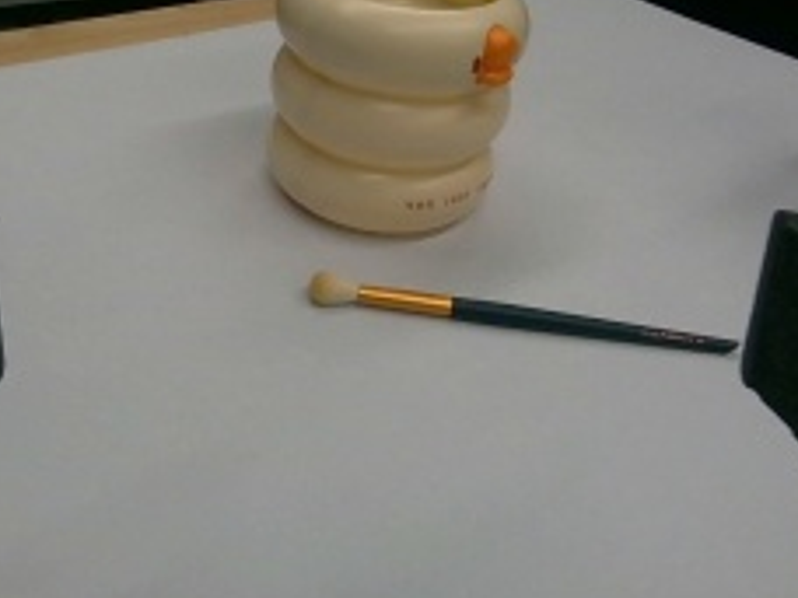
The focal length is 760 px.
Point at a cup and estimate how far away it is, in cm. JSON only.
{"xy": [400, 92], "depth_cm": 28.4}
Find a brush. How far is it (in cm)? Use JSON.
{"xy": [523, 312], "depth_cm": 28.5}
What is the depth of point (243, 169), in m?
0.36
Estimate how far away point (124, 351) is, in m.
0.26
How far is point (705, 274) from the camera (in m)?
0.32
